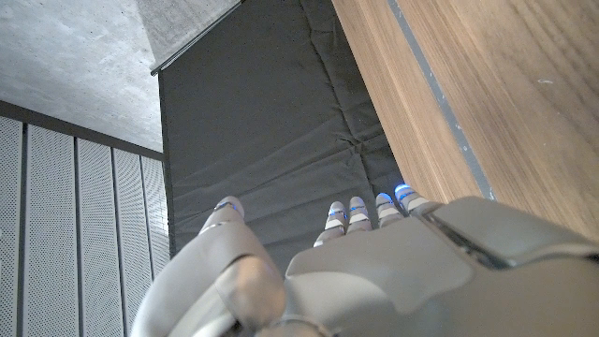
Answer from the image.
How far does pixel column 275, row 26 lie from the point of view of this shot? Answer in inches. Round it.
Pixel column 275, row 26 sits about 31 inches away.
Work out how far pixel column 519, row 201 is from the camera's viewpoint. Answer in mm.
Pixel column 519, row 201 sits about 175 millimetres away.
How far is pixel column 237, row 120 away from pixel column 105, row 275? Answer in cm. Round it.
It comes to 119 centimetres.
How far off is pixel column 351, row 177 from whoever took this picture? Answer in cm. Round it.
About 61 centimetres.
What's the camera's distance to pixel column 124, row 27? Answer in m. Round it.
0.86 metres from the camera.
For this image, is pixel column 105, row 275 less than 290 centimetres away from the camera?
yep
